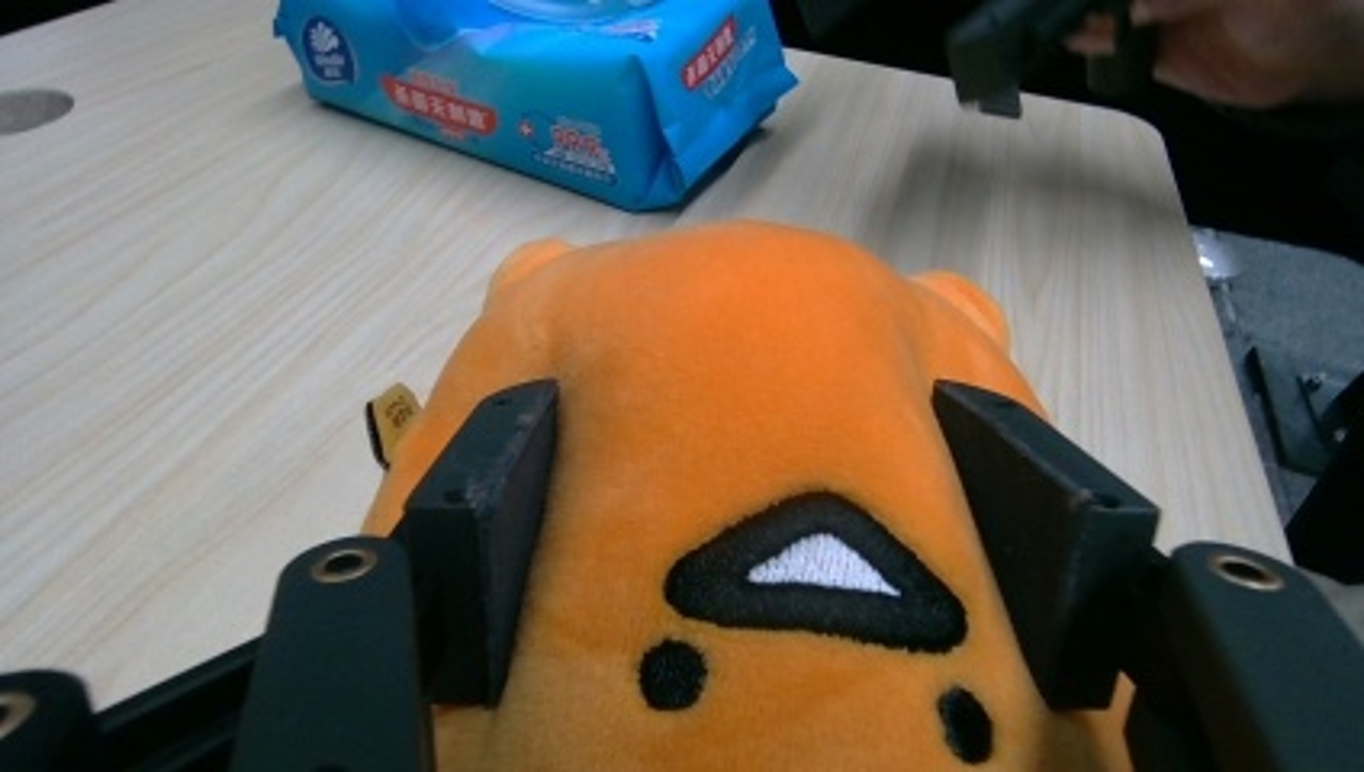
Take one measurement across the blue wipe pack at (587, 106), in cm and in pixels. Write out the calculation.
Physical size ≈ 20.5 cm
Opposite edges: (329, 106), (773, 106)
Size in the image = 773 - 329 = 444 px
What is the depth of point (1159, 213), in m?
0.31
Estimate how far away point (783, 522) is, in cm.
7.9
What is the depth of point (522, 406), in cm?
8.8
